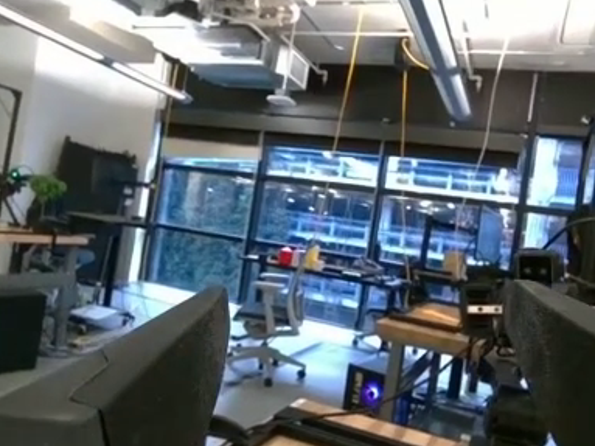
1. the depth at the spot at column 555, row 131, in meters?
4.49 metres.
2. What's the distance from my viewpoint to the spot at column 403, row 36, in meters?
4.50 metres.
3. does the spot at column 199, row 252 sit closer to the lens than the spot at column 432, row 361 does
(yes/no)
No.
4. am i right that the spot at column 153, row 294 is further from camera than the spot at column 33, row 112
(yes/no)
Yes.
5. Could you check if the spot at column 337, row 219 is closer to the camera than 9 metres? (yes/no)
Yes.
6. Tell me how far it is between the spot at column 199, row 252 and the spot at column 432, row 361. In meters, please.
3.15 metres.
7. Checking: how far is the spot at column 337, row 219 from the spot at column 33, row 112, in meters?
2.89 metres.
